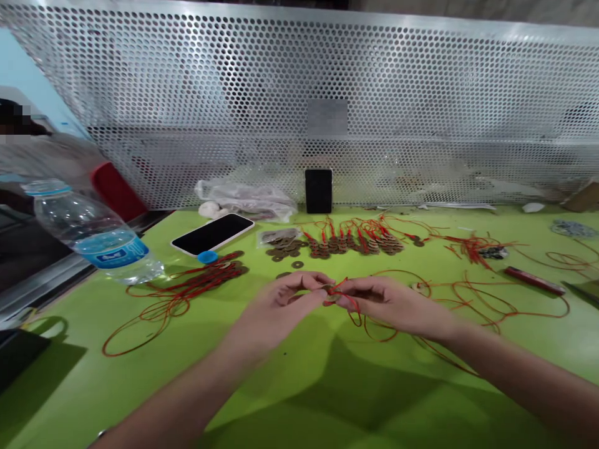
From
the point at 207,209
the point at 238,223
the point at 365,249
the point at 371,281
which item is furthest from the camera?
the point at 238,223

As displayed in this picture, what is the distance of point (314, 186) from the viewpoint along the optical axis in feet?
1.762

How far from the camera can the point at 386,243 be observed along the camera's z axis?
0.425m

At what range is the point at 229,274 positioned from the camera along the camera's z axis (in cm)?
37.7

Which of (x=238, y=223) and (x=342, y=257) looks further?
(x=238, y=223)

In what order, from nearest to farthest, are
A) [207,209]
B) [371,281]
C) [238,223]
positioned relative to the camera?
[371,281] < [207,209] < [238,223]

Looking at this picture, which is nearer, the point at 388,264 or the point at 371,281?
the point at 371,281

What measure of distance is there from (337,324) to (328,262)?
0.144m

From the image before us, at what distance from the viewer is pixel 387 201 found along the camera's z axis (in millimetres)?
627

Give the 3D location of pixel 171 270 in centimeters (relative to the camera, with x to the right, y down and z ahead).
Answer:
(-23.2, 11.3, 40.7)

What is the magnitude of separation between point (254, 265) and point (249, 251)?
0.055 meters

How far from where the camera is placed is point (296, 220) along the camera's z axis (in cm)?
54.6

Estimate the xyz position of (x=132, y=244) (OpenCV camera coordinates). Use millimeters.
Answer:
(-248, 41, 341)

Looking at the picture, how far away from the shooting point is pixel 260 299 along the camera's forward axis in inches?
7.41

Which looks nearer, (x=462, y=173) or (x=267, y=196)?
(x=267, y=196)

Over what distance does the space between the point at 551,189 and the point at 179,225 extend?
1347 mm

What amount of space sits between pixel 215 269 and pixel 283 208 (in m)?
0.240

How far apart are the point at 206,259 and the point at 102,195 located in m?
1.478

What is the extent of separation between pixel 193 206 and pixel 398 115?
2.132ft

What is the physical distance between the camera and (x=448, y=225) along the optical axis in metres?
0.474

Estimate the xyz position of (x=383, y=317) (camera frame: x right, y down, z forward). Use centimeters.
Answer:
(7.9, 11.7, 17.5)

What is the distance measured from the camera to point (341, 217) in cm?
55.0

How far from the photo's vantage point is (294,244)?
44.4cm
